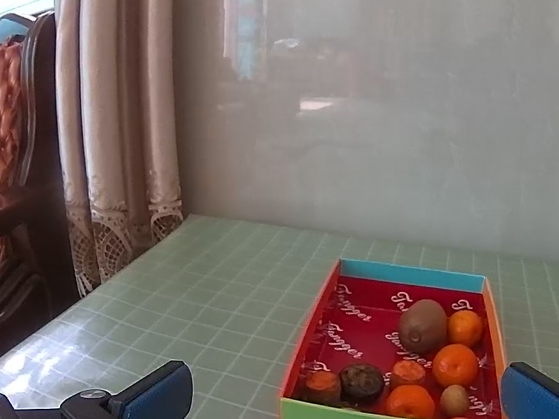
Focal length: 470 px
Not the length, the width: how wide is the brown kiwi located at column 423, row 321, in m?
0.046 meters
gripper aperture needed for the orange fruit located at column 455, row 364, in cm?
3.9 centimeters
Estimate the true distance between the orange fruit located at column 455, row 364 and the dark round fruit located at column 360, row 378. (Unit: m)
0.082 meters
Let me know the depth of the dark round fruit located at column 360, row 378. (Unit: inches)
14.8 inches
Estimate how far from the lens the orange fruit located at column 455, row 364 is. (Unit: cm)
38.5 centimeters
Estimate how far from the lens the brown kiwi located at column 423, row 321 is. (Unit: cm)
43.0 centimeters
